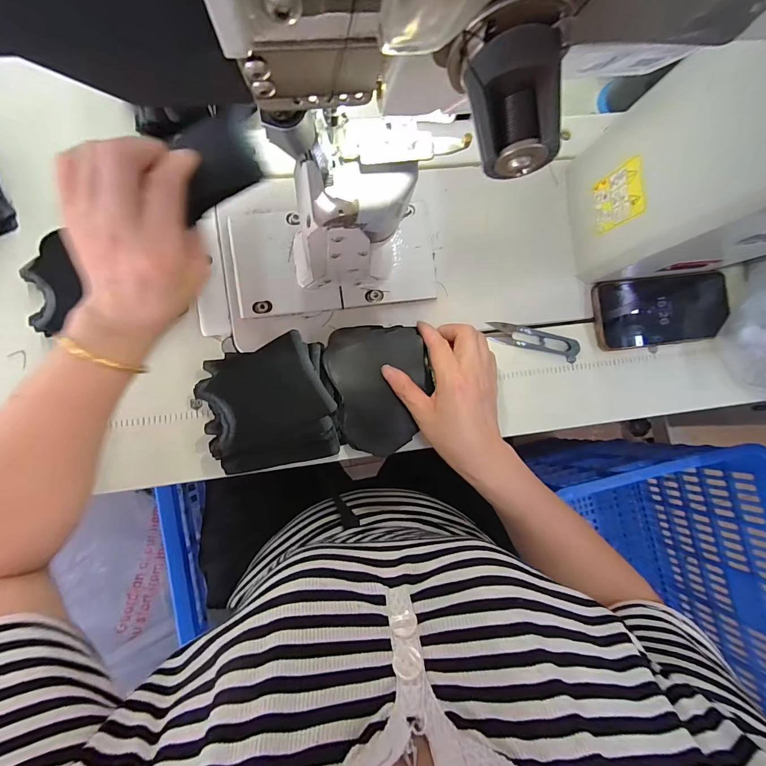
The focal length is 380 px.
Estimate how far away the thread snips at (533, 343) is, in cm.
40.6
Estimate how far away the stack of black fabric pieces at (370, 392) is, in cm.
37.2
